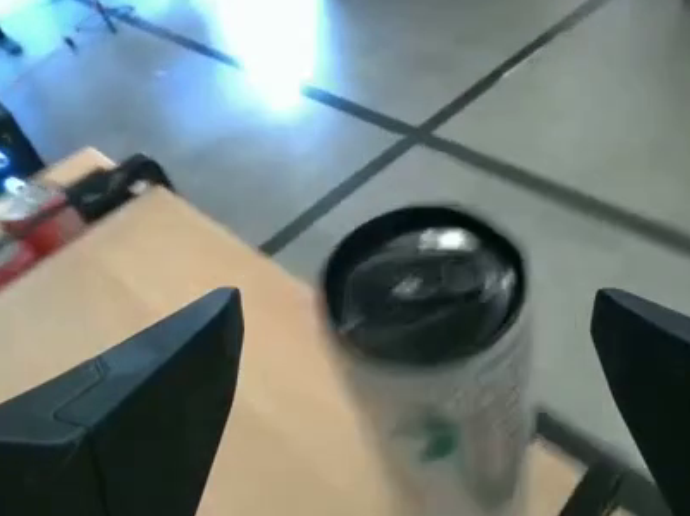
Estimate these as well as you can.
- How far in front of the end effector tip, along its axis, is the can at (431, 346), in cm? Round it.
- Estimated 2 centimetres.
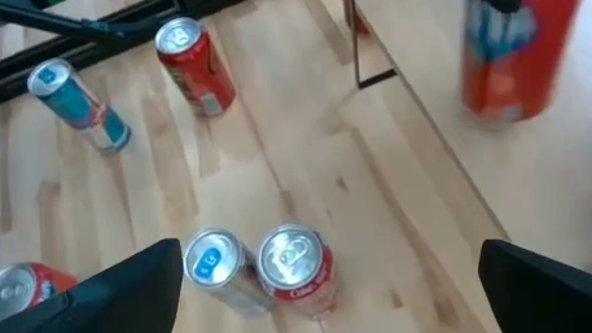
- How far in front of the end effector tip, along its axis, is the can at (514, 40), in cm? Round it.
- Estimated 16 centimetres.
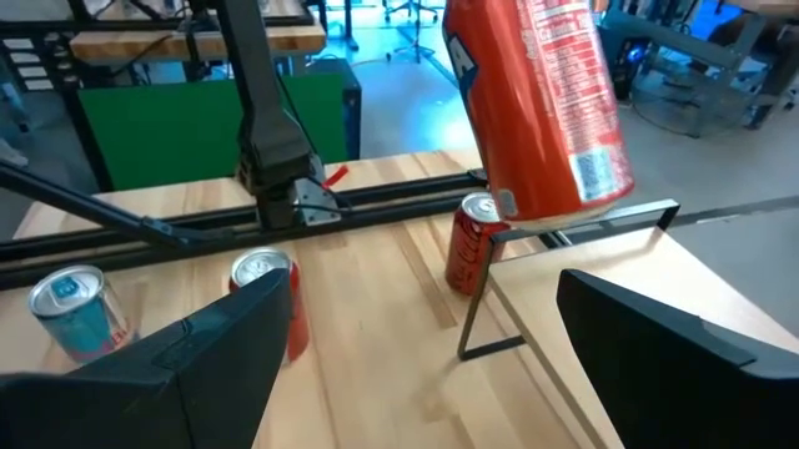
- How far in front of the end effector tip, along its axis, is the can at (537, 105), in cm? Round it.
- Estimated 8 centimetres.
